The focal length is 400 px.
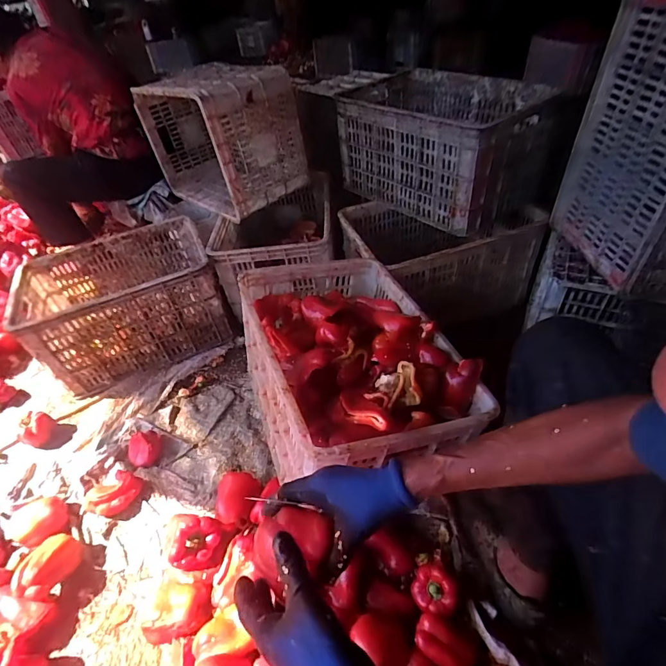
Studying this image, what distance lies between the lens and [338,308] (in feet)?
2.91

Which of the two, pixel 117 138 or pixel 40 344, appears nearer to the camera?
pixel 40 344

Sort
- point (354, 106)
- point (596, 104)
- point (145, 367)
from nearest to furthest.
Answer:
point (596, 104), point (354, 106), point (145, 367)

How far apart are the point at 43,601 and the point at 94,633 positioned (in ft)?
0.38

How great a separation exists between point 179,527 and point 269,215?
45.56 inches

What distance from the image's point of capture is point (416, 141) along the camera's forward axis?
1011mm

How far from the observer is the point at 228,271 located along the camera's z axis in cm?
118.6

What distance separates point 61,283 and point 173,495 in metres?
0.85

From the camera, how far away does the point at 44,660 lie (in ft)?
2.35

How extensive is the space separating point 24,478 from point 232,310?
2.223 feet

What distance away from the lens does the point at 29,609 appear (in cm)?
74.9

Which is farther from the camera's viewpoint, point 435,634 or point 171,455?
point 171,455

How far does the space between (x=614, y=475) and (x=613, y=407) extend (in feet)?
0.23

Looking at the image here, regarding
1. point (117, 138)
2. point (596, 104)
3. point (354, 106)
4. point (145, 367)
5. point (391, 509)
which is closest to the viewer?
point (391, 509)

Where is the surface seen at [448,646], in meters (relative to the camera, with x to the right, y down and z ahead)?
(0.180, 0.490, 0.624)

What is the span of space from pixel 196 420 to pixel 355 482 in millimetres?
744

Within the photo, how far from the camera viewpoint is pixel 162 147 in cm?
149.3

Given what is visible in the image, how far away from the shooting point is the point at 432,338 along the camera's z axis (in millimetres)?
803

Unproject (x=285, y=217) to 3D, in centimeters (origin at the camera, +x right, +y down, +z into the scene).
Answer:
(-19.1, -46.3, 159.8)

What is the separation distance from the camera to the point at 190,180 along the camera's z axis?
1.57 meters

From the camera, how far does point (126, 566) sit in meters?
0.83

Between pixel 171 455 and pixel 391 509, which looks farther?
pixel 171 455

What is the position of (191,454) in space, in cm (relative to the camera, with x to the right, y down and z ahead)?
(-35.9, 30.9, 101.4)
